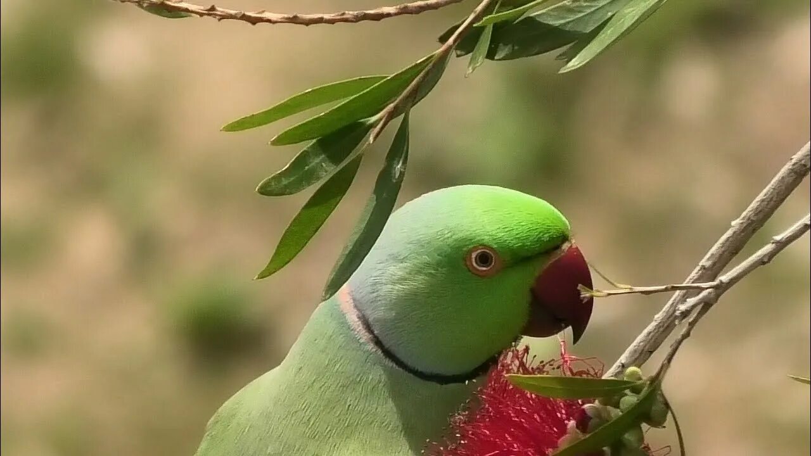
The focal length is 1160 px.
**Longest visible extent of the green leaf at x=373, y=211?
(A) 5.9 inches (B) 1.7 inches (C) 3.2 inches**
(B)

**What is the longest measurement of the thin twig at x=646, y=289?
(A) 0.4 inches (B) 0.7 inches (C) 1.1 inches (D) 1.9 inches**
(C)

